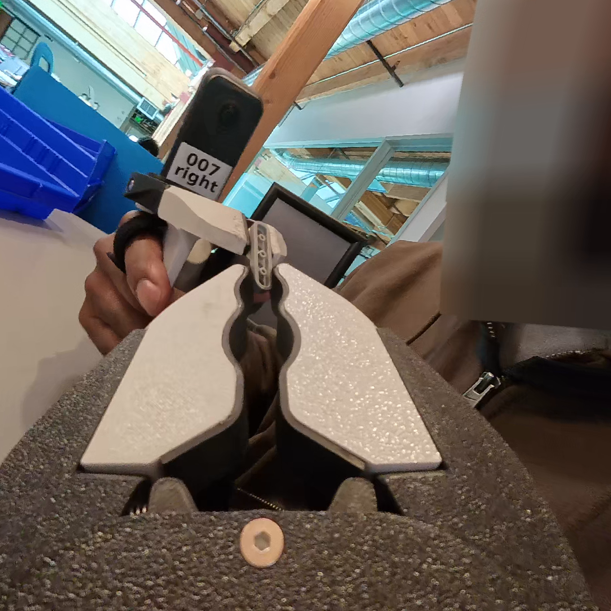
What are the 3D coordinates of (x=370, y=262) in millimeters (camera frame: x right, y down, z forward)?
(67, -47, 397)

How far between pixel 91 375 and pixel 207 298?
0.038 metres

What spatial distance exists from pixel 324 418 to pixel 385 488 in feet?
0.053

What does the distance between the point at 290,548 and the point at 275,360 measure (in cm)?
32.4

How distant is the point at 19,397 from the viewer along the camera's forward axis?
0.180 m

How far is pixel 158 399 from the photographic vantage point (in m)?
0.073

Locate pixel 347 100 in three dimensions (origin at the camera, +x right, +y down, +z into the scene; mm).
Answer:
(475, -2434, 4301)

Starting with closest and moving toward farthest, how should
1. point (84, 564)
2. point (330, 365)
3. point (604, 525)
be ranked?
point (84, 564) → point (330, 365) → point (604, 525)

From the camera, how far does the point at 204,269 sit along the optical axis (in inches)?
8.02

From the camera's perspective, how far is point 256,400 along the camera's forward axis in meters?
0.347

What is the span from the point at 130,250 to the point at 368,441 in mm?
148

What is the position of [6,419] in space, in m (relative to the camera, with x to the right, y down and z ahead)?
(-0.147, 0.056, 0.163)

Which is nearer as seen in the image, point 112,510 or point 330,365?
point 112,510

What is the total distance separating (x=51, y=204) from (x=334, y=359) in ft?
1.540

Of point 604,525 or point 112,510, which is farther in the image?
point 604,525

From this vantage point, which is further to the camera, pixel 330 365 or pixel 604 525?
pixel 604 525

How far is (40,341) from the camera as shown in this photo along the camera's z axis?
22.9 centimetres

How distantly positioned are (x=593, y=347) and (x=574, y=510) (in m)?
0.084

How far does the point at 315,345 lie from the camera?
0.297 feet

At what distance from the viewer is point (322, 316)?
0.331 ft

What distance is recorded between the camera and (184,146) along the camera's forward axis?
0.775 feet

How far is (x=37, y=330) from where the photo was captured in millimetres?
236

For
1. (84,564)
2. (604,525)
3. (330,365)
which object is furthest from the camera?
(604,525)
